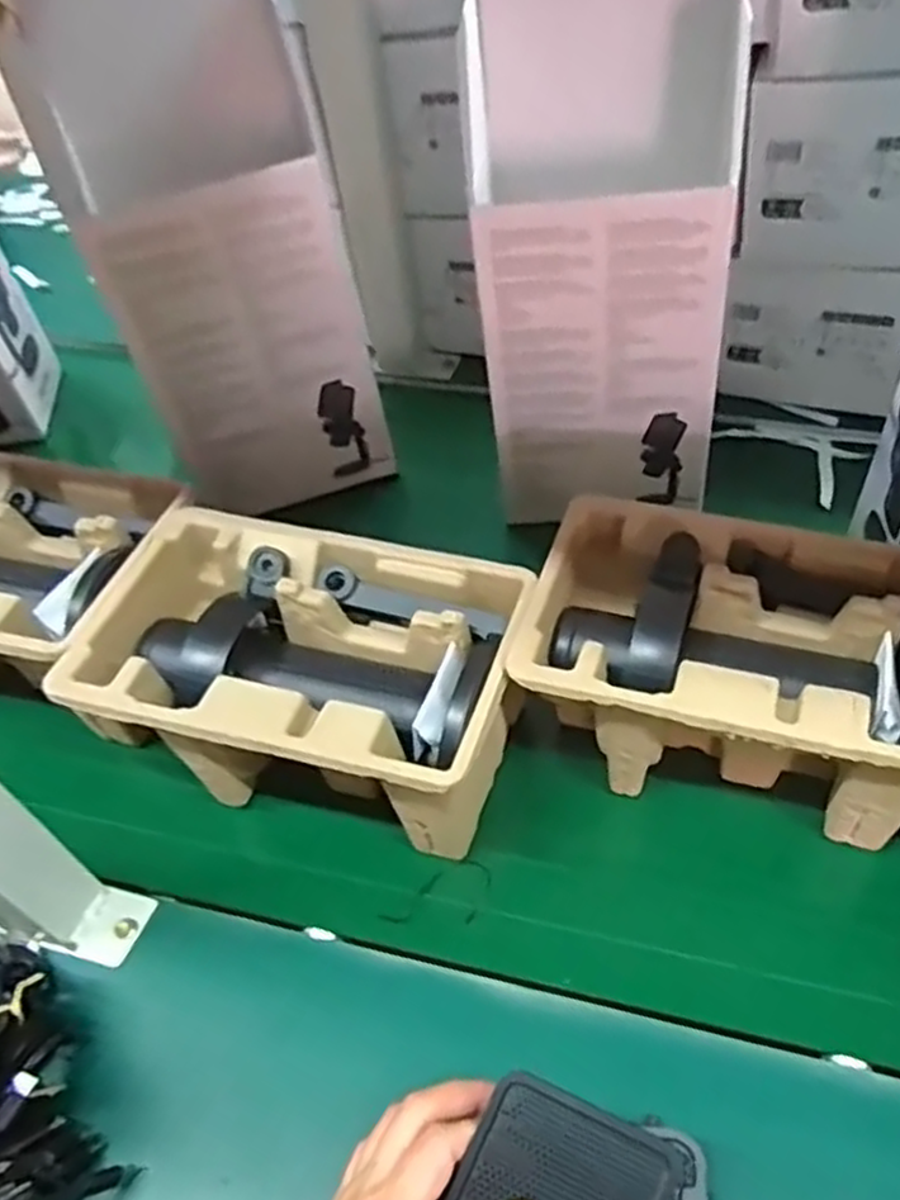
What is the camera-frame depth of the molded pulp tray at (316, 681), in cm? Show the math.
Edge pixels: (85, 618), (514, 721)
Real size across the view ~ 25.8 cm
Size in the image = sqrt((514 - 85)**2 + (721 - 618)**2) = 441 px
Focal length ~ 850 px
Depth = focal length * real size / size in the image = 850 * 25.8 / 441 = 49.7 cm
